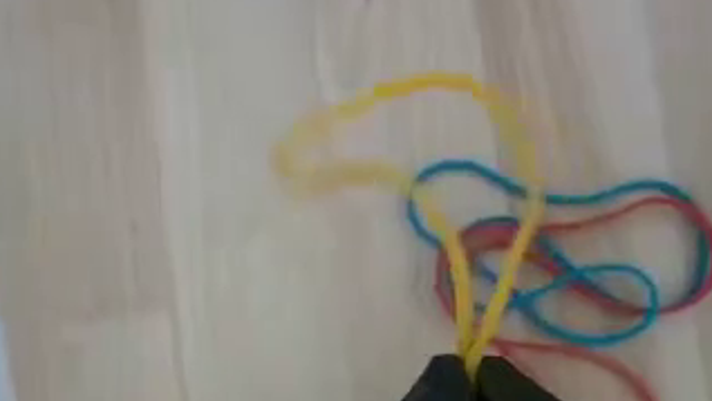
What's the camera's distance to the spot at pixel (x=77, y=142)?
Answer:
20.7cm
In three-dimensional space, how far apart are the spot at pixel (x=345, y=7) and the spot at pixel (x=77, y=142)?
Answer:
8.4cm
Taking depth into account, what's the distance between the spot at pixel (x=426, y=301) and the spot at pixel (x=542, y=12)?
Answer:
8.7cm
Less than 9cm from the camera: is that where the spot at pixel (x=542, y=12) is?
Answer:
No
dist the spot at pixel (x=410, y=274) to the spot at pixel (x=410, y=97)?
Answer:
4.9cm
